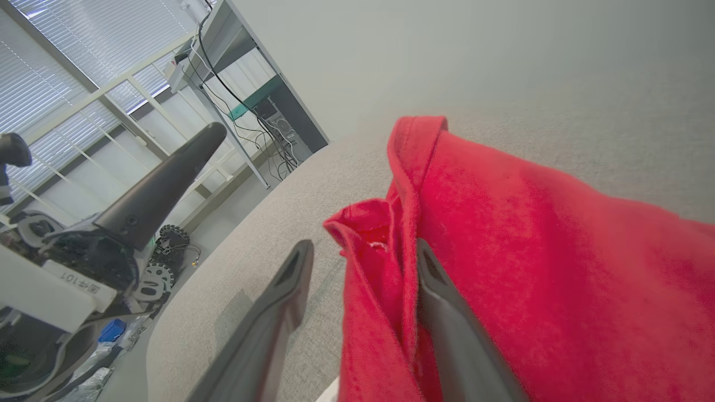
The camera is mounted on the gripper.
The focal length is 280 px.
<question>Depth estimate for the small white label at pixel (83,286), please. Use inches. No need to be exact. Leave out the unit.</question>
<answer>5</answer>
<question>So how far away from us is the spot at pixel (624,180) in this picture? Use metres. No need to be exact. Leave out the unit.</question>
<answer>0.15</answer>
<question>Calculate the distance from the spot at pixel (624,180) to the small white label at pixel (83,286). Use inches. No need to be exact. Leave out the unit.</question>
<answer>11</answer>
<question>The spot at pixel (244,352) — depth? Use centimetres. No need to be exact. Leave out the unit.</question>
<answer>6</answer>
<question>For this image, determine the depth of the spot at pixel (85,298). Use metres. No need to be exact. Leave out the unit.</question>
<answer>0.12</answer>
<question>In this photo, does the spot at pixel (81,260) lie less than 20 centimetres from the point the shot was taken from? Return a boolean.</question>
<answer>True</answer>
